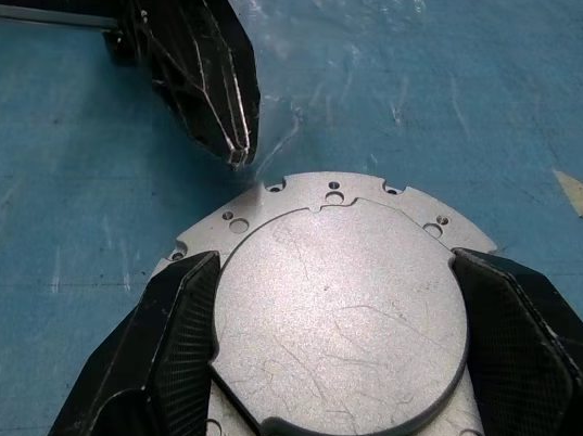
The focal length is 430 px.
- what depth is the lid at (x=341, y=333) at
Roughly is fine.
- Around 9 centimetres.
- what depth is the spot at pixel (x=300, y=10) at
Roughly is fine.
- Around 25 centimetres.
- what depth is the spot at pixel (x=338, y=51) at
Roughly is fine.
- Around 23 centimetres.
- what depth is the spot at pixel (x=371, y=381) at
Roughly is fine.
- Around 8 centimetres.
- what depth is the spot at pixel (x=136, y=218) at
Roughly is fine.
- Around 15 centimetres.
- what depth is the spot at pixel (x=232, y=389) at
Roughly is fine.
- Around 8 centimetres.
